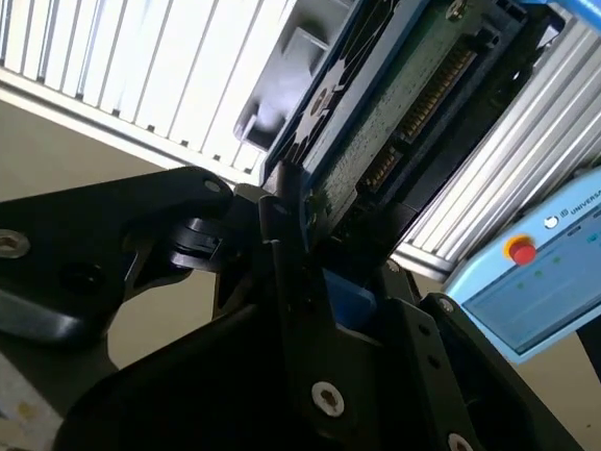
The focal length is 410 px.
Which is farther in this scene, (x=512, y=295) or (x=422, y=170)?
(x=512, y=295)

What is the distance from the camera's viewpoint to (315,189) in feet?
0.476

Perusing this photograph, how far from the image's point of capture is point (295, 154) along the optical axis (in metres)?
0.179

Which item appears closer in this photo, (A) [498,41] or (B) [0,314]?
(B) [0,314]

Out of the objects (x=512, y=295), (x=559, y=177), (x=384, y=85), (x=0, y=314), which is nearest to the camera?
(x=0, y=314)

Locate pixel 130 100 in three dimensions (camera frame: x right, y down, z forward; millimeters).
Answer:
(-188, -138, 452)

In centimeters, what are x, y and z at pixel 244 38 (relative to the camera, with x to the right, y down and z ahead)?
(-5.7, -19.2, 41.8)

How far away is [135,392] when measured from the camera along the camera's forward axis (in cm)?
6.4

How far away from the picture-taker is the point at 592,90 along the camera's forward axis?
1.464 ft

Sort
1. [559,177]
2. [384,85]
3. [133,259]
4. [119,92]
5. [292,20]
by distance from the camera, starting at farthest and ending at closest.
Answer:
[559,177] > [119,92] > [292,20] > [384,85] > [133,259]

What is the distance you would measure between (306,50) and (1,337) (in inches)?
15.96

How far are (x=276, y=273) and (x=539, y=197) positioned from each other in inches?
20.60

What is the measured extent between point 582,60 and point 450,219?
222 mm

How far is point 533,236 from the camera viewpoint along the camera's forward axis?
0.499m

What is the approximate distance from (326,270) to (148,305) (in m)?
1.628

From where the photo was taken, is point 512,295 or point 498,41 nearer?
point 498,41

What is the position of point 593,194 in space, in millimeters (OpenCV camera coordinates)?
(342, -37, 477)

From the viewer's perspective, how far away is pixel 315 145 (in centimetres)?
16.1

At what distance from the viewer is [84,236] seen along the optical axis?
81mm

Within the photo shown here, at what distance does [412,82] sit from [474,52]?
1.8 centimetres

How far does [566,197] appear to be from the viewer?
18.77 inches

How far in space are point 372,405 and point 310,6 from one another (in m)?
0.403

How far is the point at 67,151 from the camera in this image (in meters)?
1.304
